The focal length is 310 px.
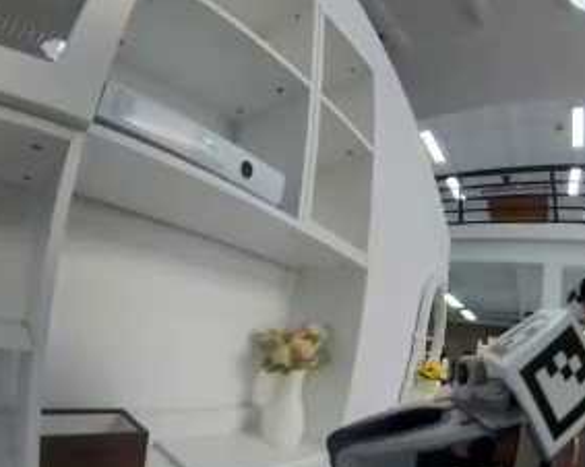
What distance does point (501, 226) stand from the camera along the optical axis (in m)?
4.115

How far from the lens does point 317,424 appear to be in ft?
2.359

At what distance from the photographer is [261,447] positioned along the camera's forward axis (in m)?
0.621

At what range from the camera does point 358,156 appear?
36.21 inches

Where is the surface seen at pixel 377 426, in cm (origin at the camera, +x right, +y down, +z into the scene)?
(7.6, 15.1, 22.3)

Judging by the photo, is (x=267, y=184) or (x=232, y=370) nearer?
(x=267, y=184)

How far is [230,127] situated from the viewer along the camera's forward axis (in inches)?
32.03

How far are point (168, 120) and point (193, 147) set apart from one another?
0.162 feet

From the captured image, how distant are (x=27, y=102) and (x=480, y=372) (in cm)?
48.3

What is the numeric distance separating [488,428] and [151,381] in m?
0.612

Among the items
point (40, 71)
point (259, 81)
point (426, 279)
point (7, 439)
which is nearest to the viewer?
point (40, 71)

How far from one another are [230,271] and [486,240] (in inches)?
174.08

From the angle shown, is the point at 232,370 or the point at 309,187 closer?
the point at 309,187

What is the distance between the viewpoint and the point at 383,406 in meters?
1.433

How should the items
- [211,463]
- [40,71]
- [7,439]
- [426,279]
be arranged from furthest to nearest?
[426,279], [211,463], [7,439], [40,71]

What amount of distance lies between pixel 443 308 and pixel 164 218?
7.240 ft

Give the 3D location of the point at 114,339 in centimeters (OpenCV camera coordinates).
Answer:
(-34.4, 19.5, 51.5)

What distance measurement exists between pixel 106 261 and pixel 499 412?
615 mm

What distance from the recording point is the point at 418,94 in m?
4.557

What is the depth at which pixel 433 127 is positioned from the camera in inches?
191.50

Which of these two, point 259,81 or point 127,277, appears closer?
point 127,277

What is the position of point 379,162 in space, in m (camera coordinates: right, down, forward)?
(0.244, -0.204, 0.926)

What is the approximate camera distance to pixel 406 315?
166.2 cm
